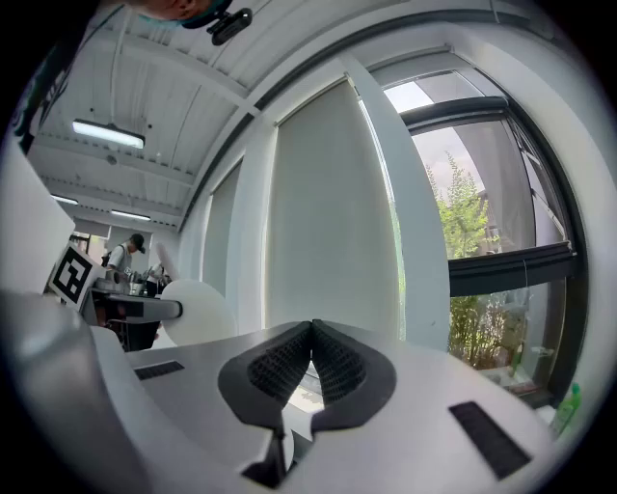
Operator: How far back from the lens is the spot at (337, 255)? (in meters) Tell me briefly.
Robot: About 0.65 m.
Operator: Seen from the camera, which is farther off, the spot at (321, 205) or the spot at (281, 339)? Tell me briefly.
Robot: The spot at (321, 205), it's more distant.
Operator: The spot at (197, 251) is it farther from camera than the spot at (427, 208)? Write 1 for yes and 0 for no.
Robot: 1
